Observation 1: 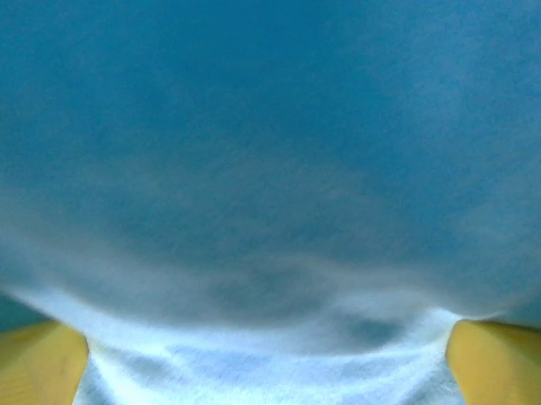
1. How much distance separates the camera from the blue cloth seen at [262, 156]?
0.066 m
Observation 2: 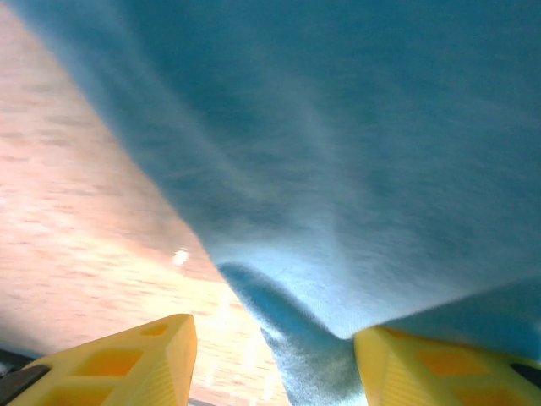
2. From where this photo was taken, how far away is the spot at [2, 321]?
0.250 m
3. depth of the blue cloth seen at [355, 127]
0.051 m
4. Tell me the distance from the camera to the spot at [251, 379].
0.158 m
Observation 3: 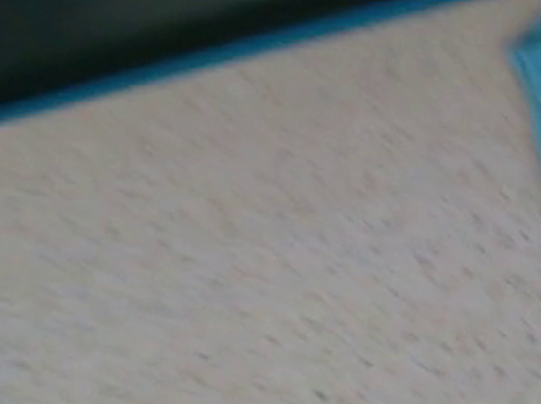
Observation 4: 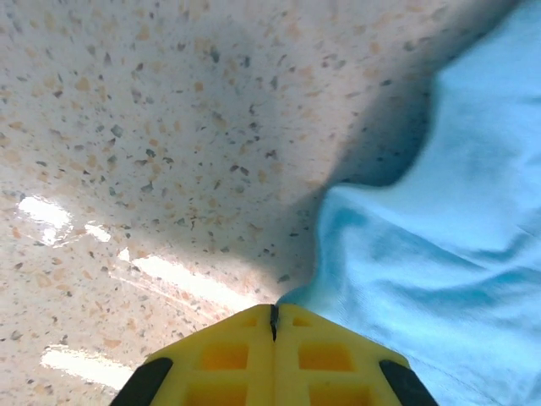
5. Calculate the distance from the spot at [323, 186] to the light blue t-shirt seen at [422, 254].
0.044 m
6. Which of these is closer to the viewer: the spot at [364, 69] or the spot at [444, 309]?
the spot at [364, 69]
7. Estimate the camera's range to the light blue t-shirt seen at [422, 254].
0.115 m
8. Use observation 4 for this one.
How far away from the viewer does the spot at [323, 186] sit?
0.104 m
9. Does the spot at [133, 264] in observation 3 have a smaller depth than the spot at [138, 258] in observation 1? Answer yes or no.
no
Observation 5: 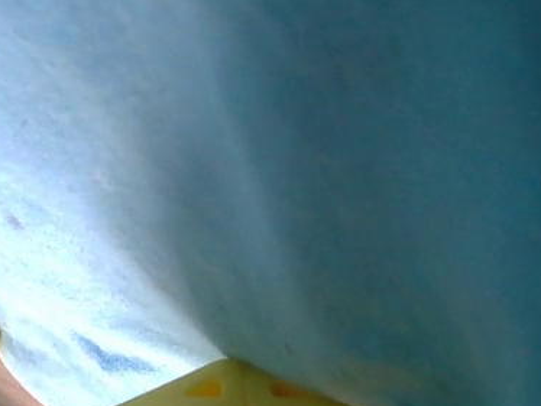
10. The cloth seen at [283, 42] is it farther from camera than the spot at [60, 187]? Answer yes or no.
no
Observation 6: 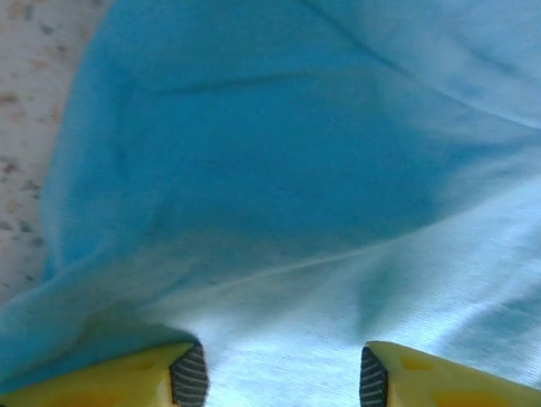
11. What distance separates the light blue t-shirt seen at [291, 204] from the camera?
0.084 m
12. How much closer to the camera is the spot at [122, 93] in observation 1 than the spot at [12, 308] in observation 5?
0.080 m
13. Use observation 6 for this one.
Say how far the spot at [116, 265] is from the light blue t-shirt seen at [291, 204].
0.034 m
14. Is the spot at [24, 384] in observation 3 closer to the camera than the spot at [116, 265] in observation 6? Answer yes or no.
no
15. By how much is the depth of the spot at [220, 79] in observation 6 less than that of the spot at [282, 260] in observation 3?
0.373 m
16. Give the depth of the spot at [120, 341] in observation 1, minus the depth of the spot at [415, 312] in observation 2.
0.022 m
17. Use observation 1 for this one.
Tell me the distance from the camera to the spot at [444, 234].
0.073 m
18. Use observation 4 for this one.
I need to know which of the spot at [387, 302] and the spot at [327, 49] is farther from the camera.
the spot at [387, 302]
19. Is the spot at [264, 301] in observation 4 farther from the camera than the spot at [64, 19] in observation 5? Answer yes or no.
yes
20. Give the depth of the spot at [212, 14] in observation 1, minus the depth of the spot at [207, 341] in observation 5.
-0.044 m
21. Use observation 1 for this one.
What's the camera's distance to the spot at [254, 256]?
0.076 m
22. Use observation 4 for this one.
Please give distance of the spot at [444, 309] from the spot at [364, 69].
0.094 m
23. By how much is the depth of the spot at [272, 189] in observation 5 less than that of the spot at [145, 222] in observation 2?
0.021 m
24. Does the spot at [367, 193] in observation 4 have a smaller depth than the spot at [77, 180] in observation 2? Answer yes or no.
no
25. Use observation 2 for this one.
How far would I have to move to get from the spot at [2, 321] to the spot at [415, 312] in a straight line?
0.303 m
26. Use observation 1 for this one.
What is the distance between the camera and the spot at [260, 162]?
0.067 m
